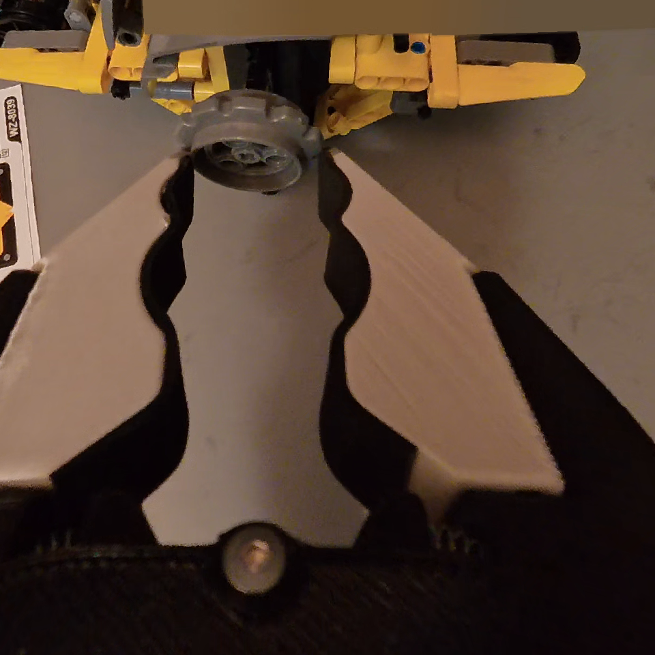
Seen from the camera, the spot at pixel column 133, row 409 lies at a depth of 7 cm.
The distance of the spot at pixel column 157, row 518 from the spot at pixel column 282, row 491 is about 4 cm.
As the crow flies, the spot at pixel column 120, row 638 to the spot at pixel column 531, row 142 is 25 cm.
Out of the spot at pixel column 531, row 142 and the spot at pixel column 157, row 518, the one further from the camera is the spot at pixel column 531, row 142.
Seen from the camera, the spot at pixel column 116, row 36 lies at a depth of 14 cm.
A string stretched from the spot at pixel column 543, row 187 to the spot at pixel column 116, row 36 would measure 18 cm.
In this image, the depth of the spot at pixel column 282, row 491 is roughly 21 cm.
